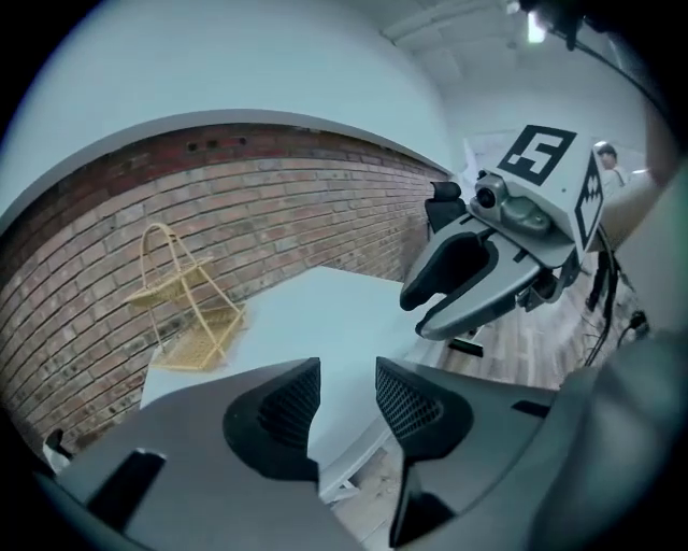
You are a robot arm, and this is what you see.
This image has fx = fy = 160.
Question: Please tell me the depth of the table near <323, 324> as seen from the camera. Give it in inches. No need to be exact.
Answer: I'd estimate 16 inches.

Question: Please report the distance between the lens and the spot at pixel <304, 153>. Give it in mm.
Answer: Close to 639 millimetres.

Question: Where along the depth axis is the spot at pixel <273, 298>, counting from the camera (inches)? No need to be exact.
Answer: It's 23 inches away.

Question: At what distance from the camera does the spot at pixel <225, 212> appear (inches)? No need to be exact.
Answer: Roughly 19 inches.

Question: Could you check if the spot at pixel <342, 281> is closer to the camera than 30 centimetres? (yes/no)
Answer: No

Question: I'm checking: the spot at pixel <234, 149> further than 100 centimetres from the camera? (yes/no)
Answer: No

